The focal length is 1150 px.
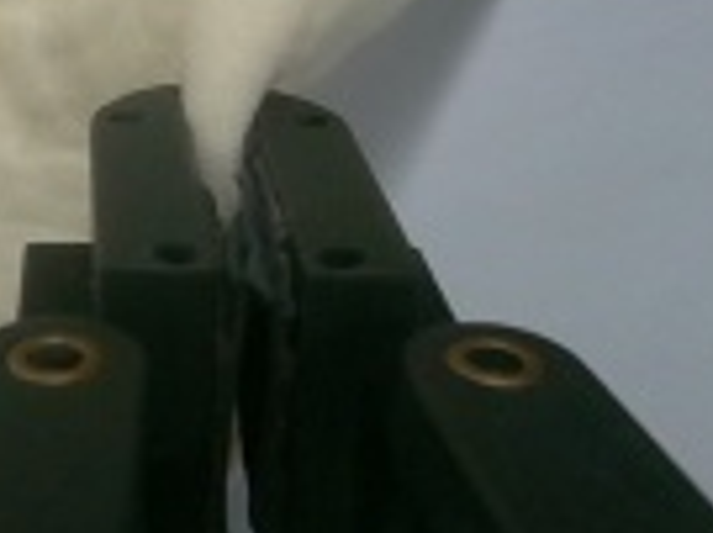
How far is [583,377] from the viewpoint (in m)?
0.080

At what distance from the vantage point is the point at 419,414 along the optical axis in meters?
0.075

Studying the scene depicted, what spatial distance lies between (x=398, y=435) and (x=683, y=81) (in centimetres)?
10.7

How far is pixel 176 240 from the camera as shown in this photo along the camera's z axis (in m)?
0.087

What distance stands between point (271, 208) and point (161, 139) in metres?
0.016

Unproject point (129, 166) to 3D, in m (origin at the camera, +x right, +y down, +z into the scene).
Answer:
(-0.020, -0.009, 0.097)

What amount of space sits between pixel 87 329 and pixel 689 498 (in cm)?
3.9

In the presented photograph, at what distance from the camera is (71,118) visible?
0.131 m

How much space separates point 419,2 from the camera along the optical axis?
16.6 cm

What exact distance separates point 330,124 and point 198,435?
38mm

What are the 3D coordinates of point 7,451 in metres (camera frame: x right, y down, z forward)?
(-0.021, 0.011, 0.066)

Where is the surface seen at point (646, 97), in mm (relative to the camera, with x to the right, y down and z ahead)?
(39, -23, 167)

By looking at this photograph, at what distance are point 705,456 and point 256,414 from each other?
6.9 centimetres

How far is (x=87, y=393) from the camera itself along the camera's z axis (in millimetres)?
73

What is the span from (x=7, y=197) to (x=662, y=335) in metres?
0.081

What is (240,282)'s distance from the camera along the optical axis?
0.099 m

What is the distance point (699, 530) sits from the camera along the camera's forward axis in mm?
67

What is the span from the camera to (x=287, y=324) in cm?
8.5
